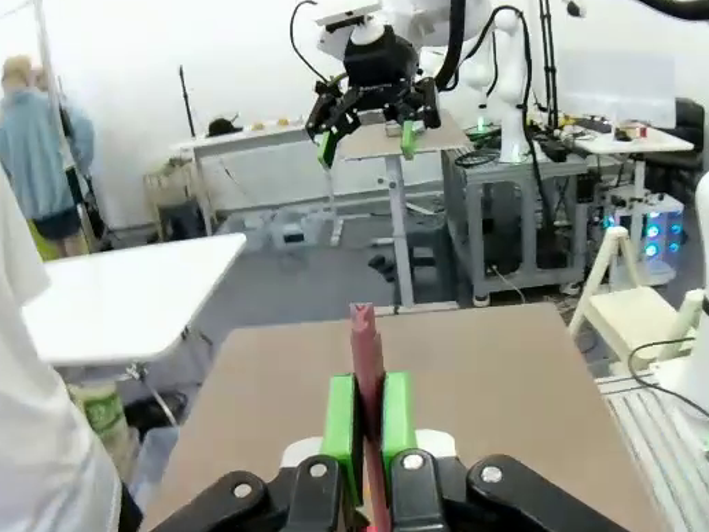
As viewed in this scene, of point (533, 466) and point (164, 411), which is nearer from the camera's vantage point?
point (533, 466)

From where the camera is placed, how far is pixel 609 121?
88.34 inches

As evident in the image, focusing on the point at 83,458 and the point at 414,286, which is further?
the point at 414,286

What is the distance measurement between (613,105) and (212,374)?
2294mm

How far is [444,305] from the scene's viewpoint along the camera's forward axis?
8.665 ft

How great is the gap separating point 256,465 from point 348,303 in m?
2.318

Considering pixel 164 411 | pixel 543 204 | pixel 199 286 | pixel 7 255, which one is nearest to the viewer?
pixel 7 255

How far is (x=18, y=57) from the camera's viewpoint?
2.023 meters

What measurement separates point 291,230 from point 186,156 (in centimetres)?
124.7

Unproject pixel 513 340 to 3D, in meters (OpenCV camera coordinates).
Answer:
(0.256, 0.120, 0.772)

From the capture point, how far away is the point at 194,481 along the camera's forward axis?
0.582 meters

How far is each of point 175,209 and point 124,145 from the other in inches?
39.21

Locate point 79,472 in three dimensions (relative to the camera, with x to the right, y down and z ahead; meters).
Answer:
(-0.392, 0.289, 0.591)

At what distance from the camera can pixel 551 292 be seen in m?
2.565

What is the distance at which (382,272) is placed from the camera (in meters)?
3.187

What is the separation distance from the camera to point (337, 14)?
515 mm

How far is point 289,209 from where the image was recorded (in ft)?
13.969

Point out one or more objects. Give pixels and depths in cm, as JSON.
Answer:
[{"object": "stick", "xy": [367, 388], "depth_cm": 14.2}]
